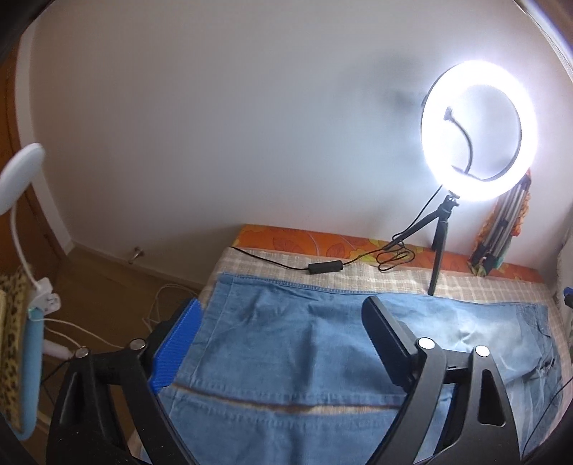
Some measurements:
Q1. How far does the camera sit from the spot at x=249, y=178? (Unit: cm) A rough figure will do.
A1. About 45 centimetres.

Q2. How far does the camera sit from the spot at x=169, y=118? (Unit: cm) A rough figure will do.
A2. About 38 centimetres.

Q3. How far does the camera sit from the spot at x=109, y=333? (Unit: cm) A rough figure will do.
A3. About 55 centimetres.

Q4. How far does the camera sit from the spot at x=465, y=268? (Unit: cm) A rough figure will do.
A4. About 41 centimetres.

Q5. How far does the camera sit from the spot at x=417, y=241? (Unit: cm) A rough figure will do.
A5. About 47 centimetres.

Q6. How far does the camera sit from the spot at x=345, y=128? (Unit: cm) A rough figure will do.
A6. About 35 centimetres.

